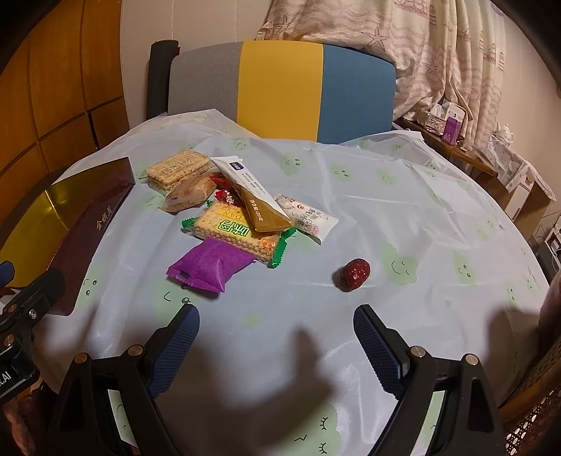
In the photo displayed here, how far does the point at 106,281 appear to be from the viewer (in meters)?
0.175

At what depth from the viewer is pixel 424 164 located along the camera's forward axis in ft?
1.876

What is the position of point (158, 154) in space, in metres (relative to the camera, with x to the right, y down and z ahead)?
(-0.261, -0.203, 0.399)

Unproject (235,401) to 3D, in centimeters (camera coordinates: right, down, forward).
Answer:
(-2.8, 10.8, 11.9)

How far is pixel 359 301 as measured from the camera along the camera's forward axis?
0.180 metres

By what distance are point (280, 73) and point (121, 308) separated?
1013 mm

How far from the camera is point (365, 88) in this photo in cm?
73.8

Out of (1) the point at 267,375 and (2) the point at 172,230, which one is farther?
(2) the point at 172,230

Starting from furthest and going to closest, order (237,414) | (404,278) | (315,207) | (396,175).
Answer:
(396,175) → (315,207) → (404,278) → (237,414)

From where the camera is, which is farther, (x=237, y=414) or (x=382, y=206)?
(x=382, y=206)

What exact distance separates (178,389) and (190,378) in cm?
1.4

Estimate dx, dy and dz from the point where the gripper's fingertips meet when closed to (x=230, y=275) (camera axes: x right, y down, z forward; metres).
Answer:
(-0.039, -0.011, 0.048)

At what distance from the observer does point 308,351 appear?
14.8 cm

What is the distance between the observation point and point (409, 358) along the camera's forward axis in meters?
0.062

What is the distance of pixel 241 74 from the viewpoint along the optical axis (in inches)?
29.09

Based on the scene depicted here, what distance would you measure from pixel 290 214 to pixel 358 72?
0.958m

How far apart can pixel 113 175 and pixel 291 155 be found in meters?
0.308

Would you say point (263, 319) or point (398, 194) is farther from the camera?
point (398, 194)

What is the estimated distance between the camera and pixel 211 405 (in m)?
0.115

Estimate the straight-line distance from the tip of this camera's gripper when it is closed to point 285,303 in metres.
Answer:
0.050

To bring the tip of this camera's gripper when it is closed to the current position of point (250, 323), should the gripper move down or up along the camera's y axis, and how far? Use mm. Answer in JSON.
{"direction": "down", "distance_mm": 26}

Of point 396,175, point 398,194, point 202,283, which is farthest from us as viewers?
point 396,175

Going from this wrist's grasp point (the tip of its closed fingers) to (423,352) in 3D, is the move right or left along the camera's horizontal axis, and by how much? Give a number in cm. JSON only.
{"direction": "right", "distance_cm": 5.7}

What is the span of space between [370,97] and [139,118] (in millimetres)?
1436

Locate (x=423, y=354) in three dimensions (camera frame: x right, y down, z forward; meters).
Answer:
(0.058, 0.043, 0.061)

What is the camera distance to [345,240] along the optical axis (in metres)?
0.238

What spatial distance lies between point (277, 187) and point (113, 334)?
27.2 centimetres
